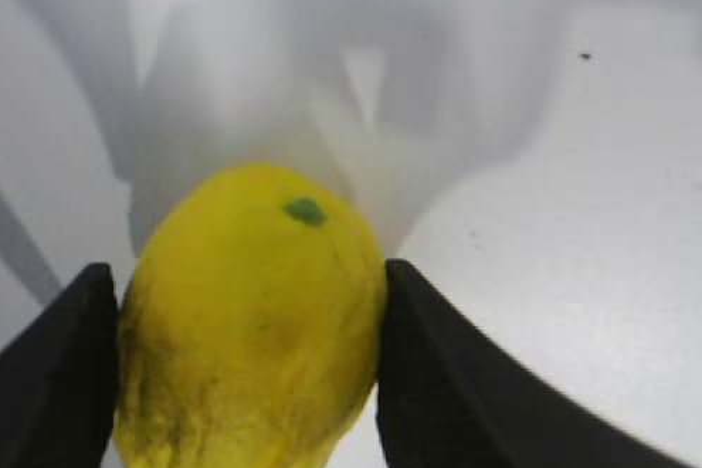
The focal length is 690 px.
fingertip distance (the lemon at (x=248, y=333))	1.5 cm
